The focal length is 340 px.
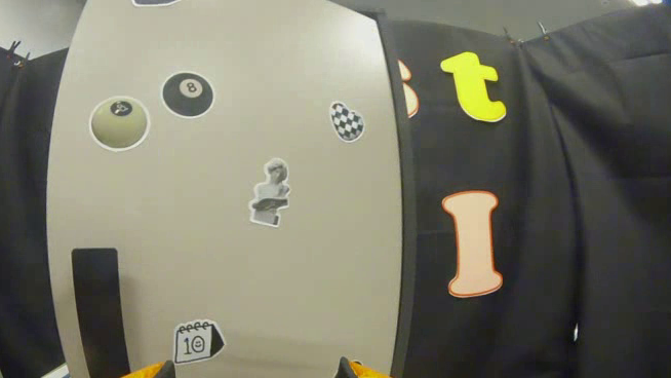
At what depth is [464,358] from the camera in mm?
784

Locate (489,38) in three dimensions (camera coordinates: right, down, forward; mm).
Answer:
(575, -623, 993)

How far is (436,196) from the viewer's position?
86.5 centimetres

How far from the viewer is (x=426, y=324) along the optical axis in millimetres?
800

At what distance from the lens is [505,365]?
769mm

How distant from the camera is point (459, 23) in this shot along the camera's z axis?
1034 millimetres

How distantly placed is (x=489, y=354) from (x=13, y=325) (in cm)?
130.4

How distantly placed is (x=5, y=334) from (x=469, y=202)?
4.289ft

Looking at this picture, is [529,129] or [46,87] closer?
[46,87]

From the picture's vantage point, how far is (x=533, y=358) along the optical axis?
0.75m

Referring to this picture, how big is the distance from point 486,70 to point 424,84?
257 mm

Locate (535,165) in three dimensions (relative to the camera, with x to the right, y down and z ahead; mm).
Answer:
(605, -101, 884)

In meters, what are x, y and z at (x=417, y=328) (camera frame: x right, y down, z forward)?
(0.230, 0.402, 0.795)

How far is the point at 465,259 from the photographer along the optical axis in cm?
83.9

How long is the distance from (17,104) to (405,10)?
1294 mm

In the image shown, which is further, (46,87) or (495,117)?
(495,117)

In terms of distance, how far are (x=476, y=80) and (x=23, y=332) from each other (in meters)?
1.51

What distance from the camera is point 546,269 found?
2.667 ft

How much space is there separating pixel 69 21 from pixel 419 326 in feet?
5.86

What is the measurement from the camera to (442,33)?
98.3cm
